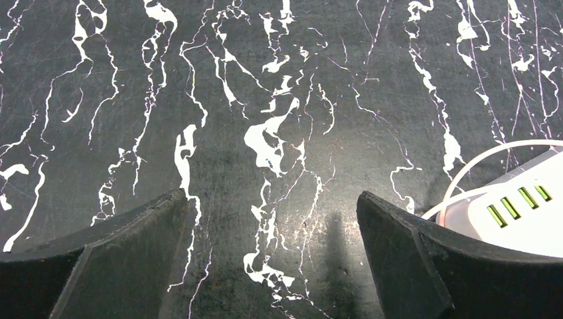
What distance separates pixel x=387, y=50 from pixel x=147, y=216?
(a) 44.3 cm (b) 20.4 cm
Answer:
(b) 20.4 cm
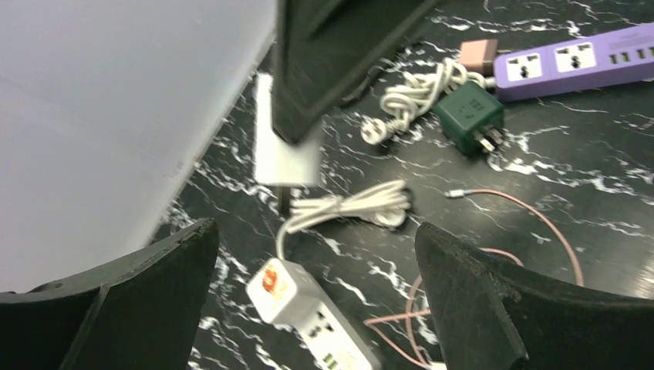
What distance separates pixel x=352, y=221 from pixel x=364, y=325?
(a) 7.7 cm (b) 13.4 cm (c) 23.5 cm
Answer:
(b) 13.4 cm
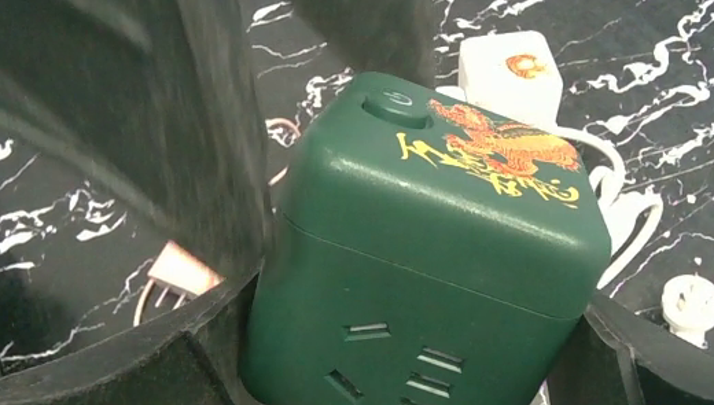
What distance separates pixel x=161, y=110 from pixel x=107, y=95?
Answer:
0.8 cm
